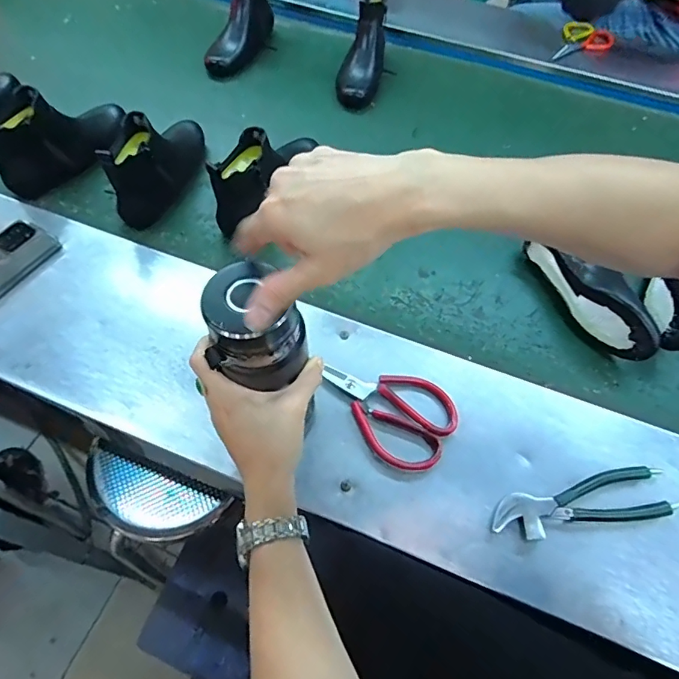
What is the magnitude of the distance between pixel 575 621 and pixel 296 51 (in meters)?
1.10

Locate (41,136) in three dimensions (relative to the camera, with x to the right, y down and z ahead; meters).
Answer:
(-0.436, -0.299, 0.682)

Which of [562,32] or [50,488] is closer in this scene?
[562,32]

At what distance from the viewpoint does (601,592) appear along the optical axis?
45.9 centimetres

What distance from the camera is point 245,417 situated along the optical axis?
38.1 cm

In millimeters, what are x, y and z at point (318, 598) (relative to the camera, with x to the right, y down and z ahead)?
(-14, 176, 337)

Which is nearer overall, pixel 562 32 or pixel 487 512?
pixel 487 512

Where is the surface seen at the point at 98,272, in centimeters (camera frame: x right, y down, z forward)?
(-32.0, -9.1, 63.2)

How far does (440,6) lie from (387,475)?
117.0 cm

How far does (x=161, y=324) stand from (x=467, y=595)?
452 mm

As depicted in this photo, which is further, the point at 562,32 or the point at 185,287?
the point at 562,32

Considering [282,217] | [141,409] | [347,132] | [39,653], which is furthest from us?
[39,653]

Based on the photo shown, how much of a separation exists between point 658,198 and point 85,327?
23.71 inches

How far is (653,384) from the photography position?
0.60 m

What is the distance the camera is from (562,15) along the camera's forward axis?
3.229 ft

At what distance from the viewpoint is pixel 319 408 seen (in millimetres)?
551

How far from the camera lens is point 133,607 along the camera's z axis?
3.700ft

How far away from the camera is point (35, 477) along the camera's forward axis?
124.6 centimetres

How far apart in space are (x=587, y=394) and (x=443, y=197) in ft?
1.43

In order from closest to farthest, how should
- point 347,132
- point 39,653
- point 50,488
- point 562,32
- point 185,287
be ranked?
point 185,287
point 347,132
point 562,32
point 39,653
point 50,488

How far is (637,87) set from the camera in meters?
0.91

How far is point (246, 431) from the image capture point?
0.38 m

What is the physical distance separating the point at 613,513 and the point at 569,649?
133 mm
